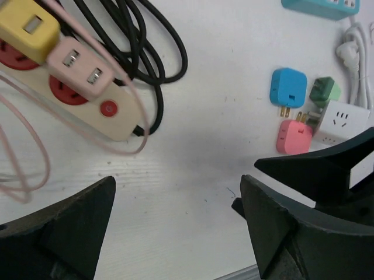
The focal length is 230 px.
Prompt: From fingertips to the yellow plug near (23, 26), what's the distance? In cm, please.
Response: 13.3

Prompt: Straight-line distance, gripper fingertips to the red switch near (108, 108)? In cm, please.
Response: 10.5

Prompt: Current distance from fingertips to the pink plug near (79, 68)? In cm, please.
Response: 10.1

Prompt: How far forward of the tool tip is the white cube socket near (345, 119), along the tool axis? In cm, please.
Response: 17.6

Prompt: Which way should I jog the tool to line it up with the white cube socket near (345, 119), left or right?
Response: right

